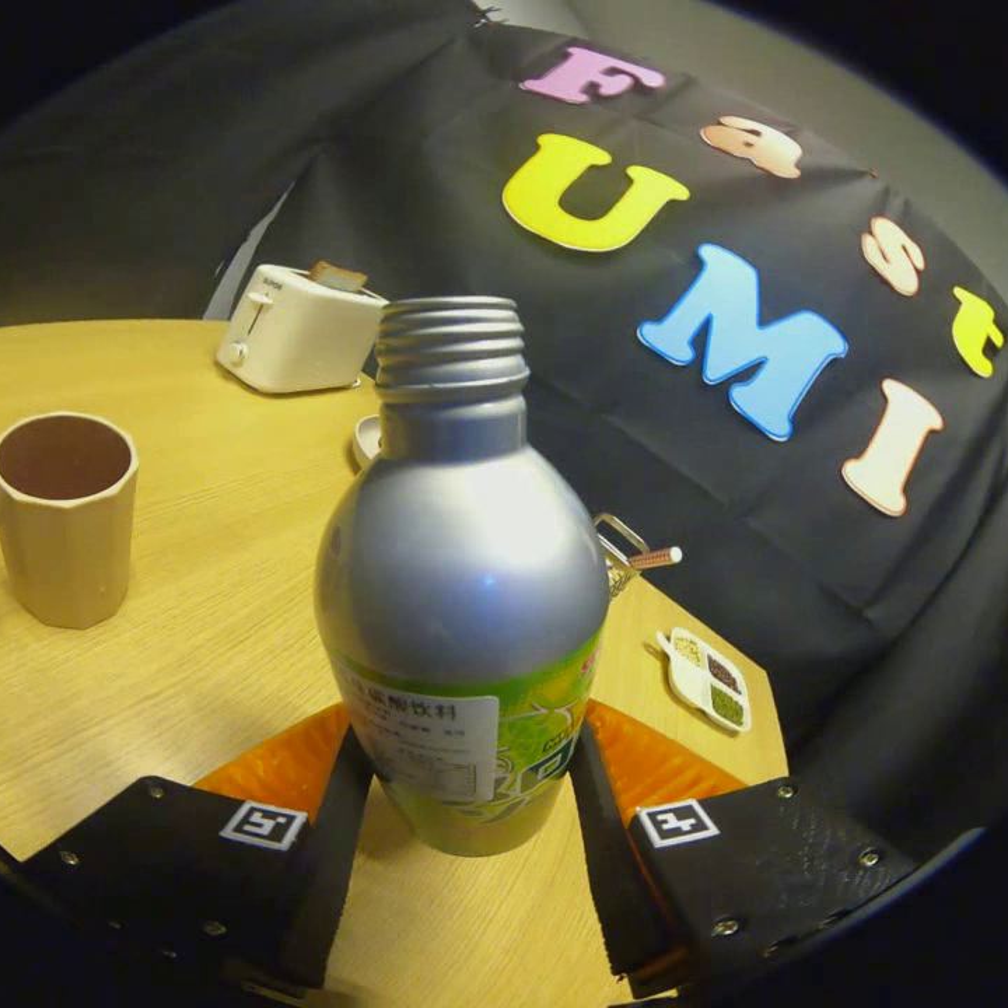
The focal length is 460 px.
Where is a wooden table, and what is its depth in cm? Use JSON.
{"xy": [185, 658], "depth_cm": 22.1}
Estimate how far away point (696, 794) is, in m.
0.079
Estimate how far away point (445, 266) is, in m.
0.719
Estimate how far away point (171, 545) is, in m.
0.282
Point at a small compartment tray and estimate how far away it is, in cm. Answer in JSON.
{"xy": [710, 679], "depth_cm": 45.6}
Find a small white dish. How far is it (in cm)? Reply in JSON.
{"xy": [366, 440], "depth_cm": 51.8}
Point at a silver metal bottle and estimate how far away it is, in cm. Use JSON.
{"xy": [465, 560], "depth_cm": 7.4}
